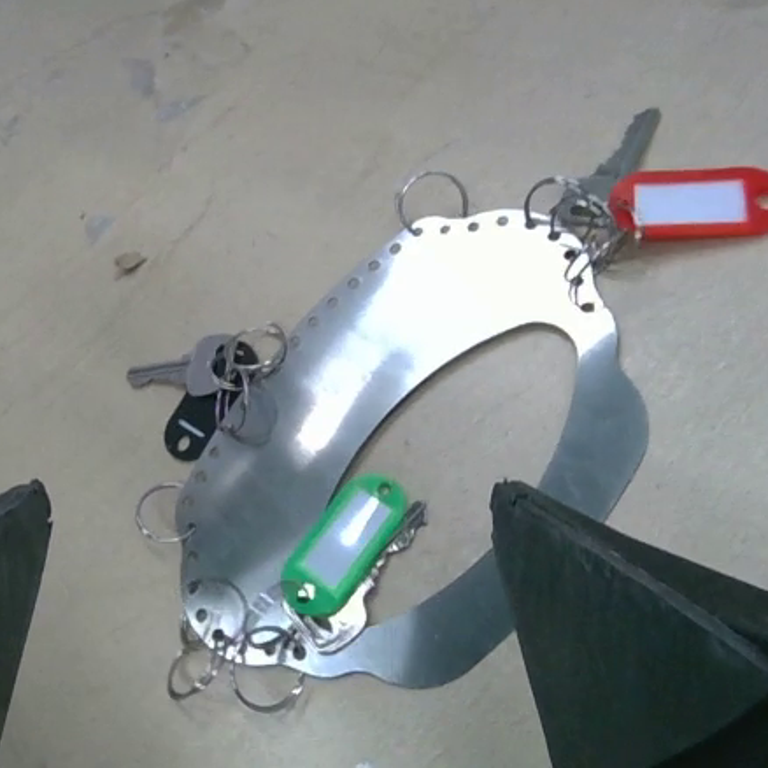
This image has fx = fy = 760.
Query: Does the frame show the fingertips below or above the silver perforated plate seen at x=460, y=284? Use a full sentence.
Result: In the frame, the fingertips are below the silver perforated plate seen at x=460, y=284.
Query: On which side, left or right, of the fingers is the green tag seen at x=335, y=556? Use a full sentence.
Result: From the hand's current position, the green tag seen at x=335, y=556 is to the right.
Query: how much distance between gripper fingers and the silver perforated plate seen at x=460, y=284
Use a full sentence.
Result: The gap from the gripper tips to the silver perforated plate seen at x=460, y=284 is around 131 millimeters.
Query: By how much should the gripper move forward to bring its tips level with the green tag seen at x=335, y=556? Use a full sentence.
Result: For the fingertips to be even with the green tag seen at x=335, y=556, the arm must advance 29 millimeters.
